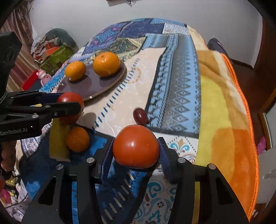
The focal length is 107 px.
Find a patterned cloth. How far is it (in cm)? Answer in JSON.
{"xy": [174, 82], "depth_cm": 16.8}
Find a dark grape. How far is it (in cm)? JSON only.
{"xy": [140, 116], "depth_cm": 14.8}
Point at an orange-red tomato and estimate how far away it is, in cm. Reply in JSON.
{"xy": [135, 146], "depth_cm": 8.7}
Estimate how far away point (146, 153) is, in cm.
8.5
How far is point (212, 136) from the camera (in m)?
0.112
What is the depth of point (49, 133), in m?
0.163
